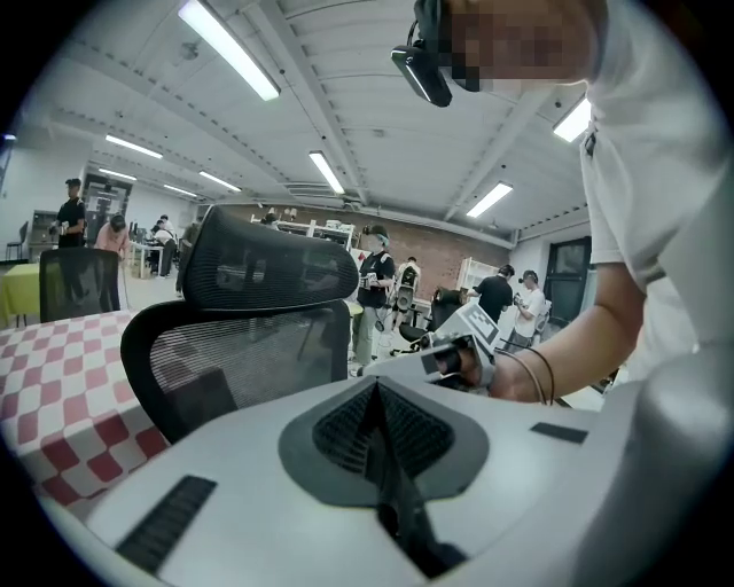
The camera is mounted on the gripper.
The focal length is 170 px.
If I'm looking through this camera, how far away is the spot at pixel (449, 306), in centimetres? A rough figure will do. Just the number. 164
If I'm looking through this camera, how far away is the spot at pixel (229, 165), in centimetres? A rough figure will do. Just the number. 263
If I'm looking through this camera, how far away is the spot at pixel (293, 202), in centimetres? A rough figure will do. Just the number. 428
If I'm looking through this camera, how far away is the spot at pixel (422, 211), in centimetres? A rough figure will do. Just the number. 390
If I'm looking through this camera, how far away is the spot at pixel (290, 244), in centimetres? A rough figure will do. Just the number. 31
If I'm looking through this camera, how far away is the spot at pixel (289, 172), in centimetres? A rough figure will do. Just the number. 317
